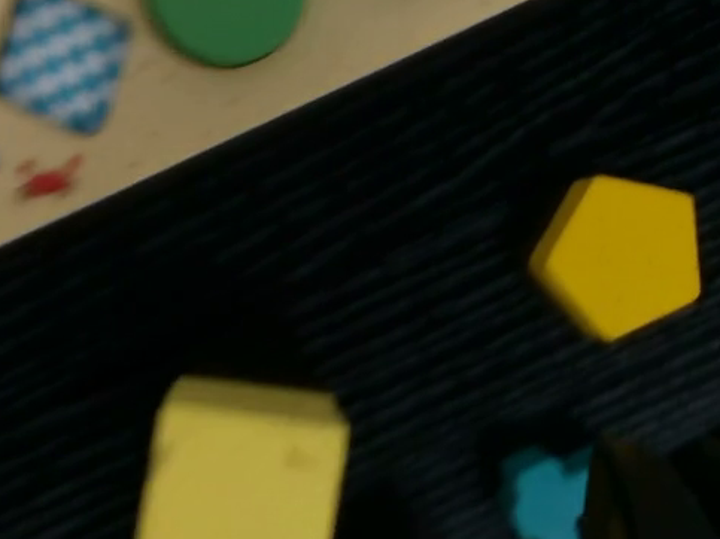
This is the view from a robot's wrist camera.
Wider than 2 cm? I mean the small flat yellow pentagon. Yes or no?

Yes.

Estimate how far from the lens the yellow cube is. (Unit: cm) Leave out the unit.

18.7

What's the distance to the board from the camera position, in cm? Leave out the unit.

22.5

Straight-line distance, the board near (x=221, y=116) to the yellow cube near (x=239, y=496), in cm? Leave out the unit.

9.3

